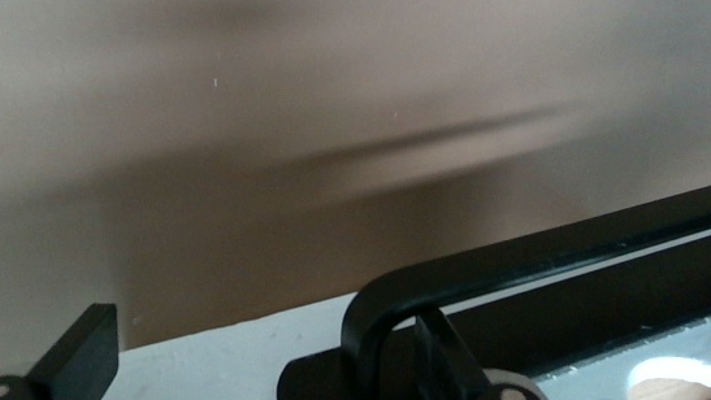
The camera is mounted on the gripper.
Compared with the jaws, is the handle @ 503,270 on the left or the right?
Right
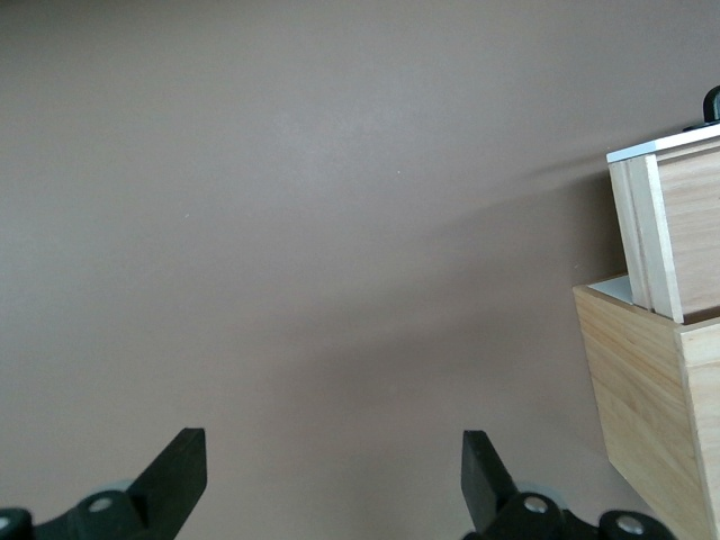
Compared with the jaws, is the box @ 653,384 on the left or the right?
Right
